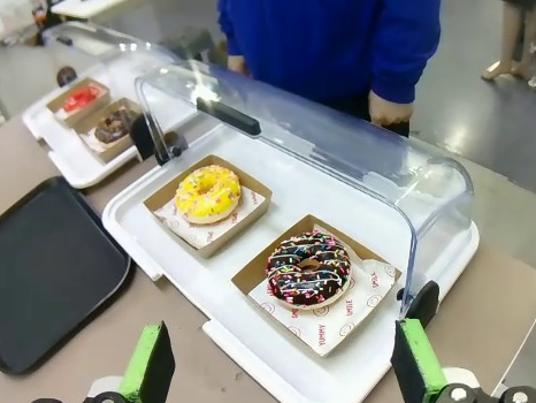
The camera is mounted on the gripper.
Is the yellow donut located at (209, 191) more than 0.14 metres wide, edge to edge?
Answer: No
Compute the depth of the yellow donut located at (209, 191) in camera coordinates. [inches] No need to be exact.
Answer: 22 inches
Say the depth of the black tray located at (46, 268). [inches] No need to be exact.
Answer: 21 inches
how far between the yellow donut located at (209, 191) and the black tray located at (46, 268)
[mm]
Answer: 286 millimetres
